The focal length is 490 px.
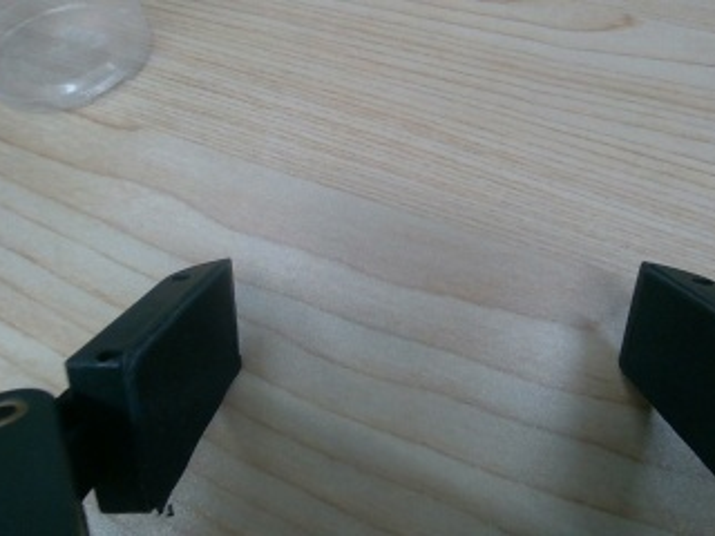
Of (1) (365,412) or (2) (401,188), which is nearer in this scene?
(1) (365,412)

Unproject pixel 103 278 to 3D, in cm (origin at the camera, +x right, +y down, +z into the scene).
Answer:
(-5.8, 0.2, 11.5)

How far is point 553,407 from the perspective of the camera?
97 millimetres

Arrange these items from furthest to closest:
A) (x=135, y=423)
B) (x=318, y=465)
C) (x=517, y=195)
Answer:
(x=517, y=195)
(x=318, y=465)
(x=135, y=423)

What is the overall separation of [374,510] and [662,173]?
108 mm

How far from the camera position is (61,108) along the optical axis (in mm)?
140

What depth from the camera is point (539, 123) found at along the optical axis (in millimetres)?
131

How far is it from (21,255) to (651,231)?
0.151m

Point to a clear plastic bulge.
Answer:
(52, 43)

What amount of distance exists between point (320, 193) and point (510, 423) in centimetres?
7.0

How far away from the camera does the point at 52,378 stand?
10.4 cm

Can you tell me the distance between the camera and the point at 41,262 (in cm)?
11.7

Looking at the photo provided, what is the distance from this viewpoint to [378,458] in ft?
0.310

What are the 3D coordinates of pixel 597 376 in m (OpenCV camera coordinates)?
(0.051, 0.023, 0.099)

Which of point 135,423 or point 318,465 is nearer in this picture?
point 135,423

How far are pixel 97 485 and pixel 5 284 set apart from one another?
7.5 centimetres

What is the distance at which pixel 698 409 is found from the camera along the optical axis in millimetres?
70

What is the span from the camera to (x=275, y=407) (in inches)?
3.93
